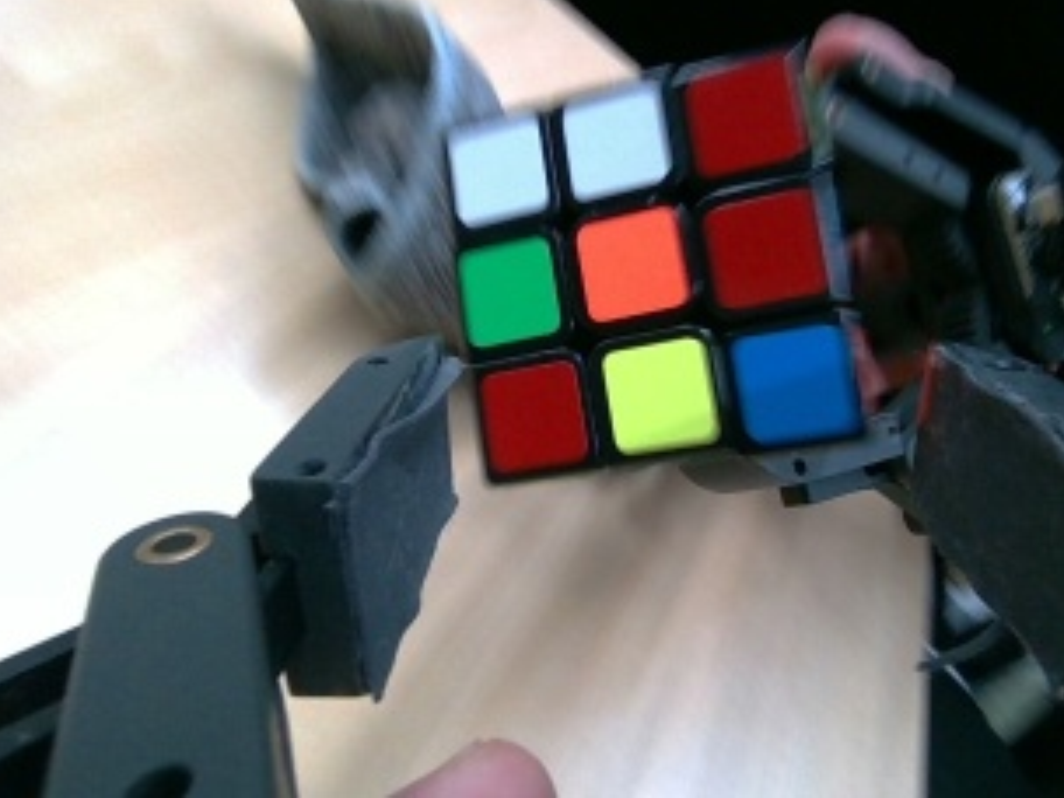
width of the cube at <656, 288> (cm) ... 7.3
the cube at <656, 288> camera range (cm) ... 14.4
